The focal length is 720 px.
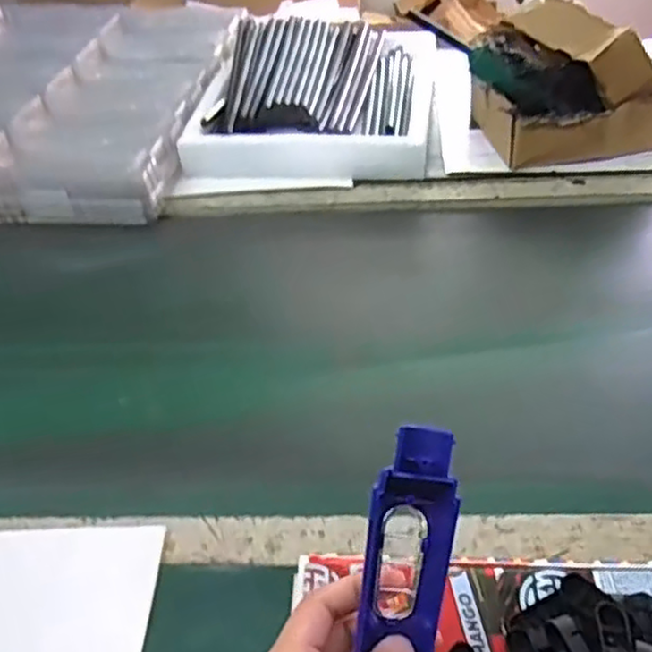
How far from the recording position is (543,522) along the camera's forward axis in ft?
1.537

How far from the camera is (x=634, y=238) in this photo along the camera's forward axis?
2.481 feet

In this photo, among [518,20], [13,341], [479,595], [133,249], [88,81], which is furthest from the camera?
[88,81]

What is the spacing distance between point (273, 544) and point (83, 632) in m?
0.125

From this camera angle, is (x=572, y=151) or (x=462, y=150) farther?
(x=462, y=150)

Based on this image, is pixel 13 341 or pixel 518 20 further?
pixel 518 20

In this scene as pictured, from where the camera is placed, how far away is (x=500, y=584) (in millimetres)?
424

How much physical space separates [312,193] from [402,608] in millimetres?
563

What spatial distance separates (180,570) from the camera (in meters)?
0.458

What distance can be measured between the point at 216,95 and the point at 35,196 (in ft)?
0.861

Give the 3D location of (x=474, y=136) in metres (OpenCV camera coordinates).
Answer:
(0.192, -0.244, 0.927)

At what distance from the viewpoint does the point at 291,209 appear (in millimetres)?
800

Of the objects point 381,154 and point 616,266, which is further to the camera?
point 381,154

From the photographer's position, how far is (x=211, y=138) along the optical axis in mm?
848

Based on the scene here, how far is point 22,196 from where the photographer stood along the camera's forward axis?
777mm

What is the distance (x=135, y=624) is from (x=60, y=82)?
81.5 centimetres

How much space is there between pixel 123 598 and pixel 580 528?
29.4 cm

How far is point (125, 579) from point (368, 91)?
713 millimetres

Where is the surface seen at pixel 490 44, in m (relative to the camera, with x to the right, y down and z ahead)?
(0.188, -0.321, 0.823)

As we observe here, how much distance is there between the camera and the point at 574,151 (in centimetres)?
80.8

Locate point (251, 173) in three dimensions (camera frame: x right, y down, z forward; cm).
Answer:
(-8.6, -17.7, 84.0)

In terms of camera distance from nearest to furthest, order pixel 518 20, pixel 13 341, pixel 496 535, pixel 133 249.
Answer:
pixel 496 535, pixel 13 341, pixel 133 249, pixel 518 20

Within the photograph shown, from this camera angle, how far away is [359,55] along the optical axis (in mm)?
1016
